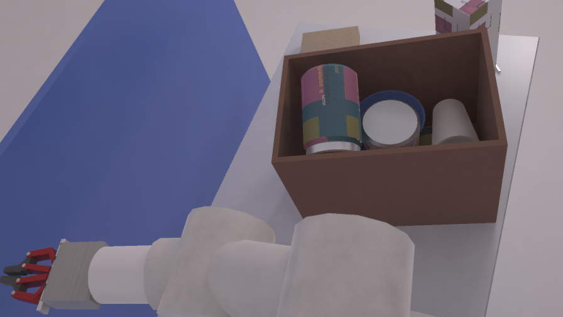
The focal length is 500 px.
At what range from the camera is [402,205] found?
0.757 m

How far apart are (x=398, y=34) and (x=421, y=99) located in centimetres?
26.4

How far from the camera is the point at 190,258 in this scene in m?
0.508

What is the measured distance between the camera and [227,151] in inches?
50.35

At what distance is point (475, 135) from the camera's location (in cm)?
71.3

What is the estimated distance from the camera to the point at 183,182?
1132 millimetres

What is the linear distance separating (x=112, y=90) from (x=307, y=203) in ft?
1.346

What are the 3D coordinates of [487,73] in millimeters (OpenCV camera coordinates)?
(278, -114, 672)

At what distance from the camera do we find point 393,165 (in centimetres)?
66.3

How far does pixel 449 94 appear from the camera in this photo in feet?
2.692

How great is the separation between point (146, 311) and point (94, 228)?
278 millimetres

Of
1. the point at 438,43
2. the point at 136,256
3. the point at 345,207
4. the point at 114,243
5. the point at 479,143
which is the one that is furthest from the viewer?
the point at 114,243

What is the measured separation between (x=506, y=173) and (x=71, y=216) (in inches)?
28.93

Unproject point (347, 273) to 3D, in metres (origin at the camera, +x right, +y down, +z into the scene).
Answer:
(0.049, 0.084, 0.365)

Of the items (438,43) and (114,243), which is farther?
(114,243)

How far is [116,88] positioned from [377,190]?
50.3 cm

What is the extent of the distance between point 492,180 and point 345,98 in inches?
8.92

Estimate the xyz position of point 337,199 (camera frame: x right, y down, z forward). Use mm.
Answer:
(86, 63, 759)

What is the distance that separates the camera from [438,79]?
2.599 ft

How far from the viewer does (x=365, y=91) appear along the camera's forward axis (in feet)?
2.733

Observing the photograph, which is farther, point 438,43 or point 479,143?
point 438,43

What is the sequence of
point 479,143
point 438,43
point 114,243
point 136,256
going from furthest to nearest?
point 114,243
point 438,43
point 479,143
point 136,256

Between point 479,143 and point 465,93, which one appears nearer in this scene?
point 479,143
